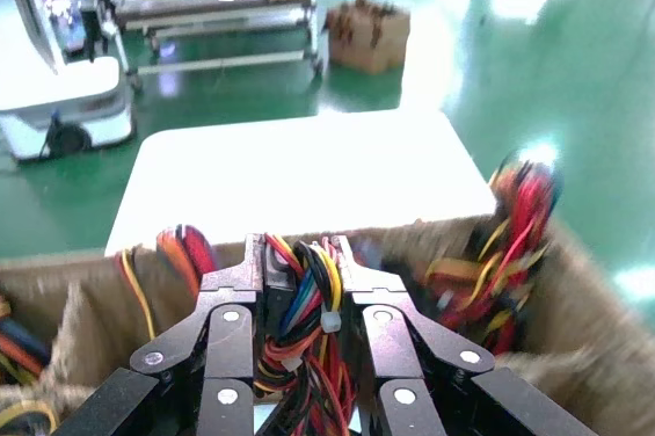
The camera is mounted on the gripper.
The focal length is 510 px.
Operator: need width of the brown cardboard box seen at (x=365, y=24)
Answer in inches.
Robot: My estimate is 16.5 in.
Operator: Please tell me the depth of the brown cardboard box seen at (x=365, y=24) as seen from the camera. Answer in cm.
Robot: Maybe 244.6 cm.
